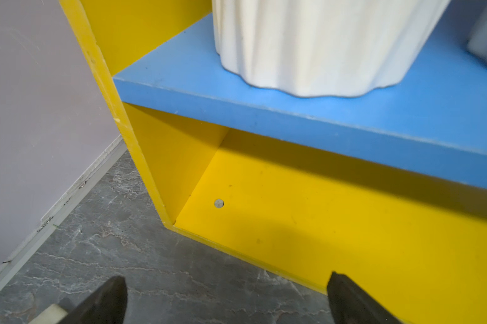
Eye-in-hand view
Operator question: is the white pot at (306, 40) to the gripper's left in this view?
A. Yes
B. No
B.
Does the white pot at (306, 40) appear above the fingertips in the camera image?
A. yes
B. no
A.
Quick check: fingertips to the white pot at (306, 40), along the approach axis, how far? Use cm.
1.7 centimeters.
